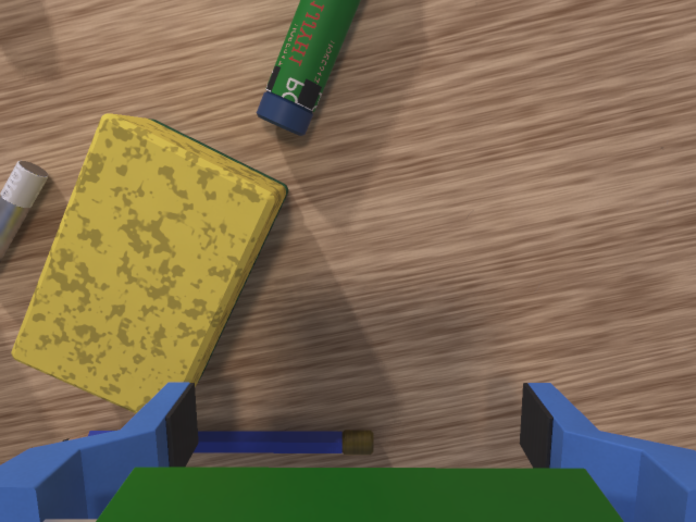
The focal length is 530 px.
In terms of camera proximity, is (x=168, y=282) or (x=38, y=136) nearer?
(x=168, y=282)

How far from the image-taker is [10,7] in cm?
18.3

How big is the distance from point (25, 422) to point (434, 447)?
16.7 centimetres

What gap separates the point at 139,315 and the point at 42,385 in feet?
0.265

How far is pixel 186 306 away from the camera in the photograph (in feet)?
0.542

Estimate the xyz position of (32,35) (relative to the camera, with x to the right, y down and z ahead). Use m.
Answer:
(-0.110, -0.079, 0.185)

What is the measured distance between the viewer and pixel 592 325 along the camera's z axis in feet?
0.674

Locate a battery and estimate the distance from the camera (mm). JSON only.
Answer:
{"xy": [19, 199], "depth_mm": 187}

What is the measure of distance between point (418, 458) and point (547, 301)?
0.082m

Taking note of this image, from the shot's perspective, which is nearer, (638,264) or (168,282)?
(168,282)

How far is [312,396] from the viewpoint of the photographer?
0.213 meters

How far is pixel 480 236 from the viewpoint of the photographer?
198 millimetres

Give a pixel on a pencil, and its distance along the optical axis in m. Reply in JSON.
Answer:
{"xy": [278, 442], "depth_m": 0.207}

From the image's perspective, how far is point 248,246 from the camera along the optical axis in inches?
6.36

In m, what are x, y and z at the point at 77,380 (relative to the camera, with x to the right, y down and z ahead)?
(-0.087, 0.038, 0.171)

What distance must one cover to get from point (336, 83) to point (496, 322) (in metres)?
0.108

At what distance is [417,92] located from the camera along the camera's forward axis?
0.188m

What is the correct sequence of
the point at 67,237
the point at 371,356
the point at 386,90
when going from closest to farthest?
1. the point at 67,237
2. the point at 386,90
3. the point at 371,356

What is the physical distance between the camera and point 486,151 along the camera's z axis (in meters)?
0.192

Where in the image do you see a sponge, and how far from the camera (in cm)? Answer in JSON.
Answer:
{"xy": [146, 262], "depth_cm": 16.2}
